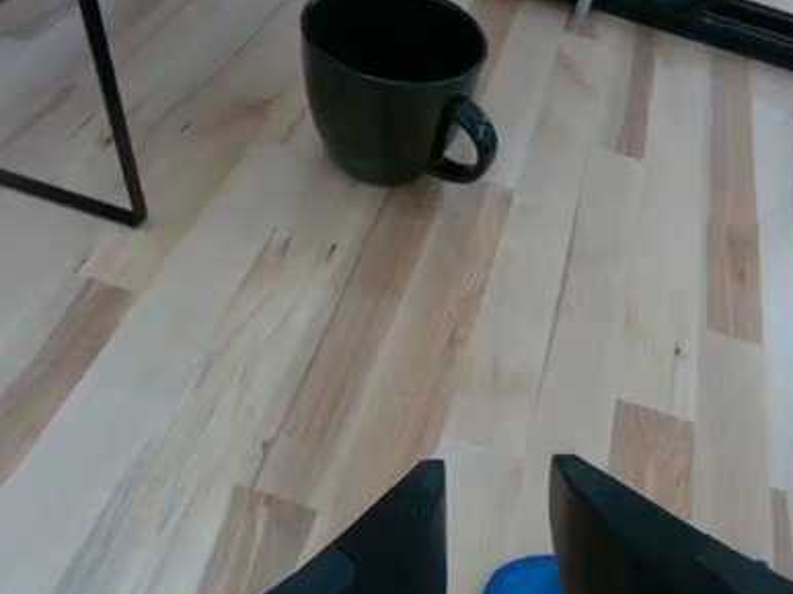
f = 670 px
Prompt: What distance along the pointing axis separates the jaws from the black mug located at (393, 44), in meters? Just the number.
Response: 0.389

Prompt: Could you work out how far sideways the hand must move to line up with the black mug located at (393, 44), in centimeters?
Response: left: 3.8

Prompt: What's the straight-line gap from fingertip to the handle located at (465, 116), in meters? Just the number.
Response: 0.329

